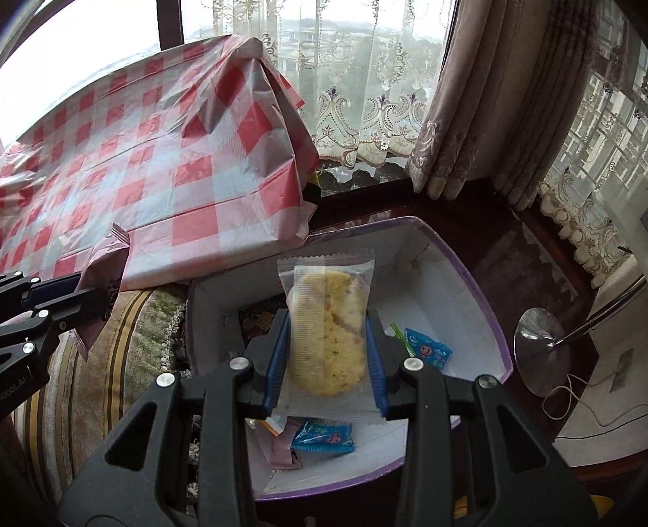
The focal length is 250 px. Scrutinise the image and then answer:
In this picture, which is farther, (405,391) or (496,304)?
(496,304)

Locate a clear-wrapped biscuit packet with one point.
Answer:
(328,325)

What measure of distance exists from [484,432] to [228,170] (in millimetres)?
353

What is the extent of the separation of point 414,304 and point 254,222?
26.5 centimetres

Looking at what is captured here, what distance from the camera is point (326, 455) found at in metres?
0.247

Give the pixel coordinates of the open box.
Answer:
[467,292]

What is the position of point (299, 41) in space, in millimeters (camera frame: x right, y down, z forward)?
(-78, -665, 537)

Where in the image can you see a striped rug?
(98, 391)

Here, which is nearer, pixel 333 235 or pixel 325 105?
pixel 333 235

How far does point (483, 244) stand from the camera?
117.2 centimetres

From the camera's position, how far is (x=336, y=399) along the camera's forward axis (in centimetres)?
10.6

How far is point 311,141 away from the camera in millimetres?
464

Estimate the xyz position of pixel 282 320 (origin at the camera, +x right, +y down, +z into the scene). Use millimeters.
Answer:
(-19, 26, 112)

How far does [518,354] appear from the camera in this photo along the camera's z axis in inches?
31.15

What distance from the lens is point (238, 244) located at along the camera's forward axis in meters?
0.242

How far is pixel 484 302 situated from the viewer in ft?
0.833

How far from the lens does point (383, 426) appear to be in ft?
0.883

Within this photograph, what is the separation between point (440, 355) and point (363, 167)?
1.028 meters

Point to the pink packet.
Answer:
(107, 276)

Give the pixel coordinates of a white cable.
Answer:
(590, 411)

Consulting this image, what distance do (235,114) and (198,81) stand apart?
0.575 feet

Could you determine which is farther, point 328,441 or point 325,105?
point 325,105
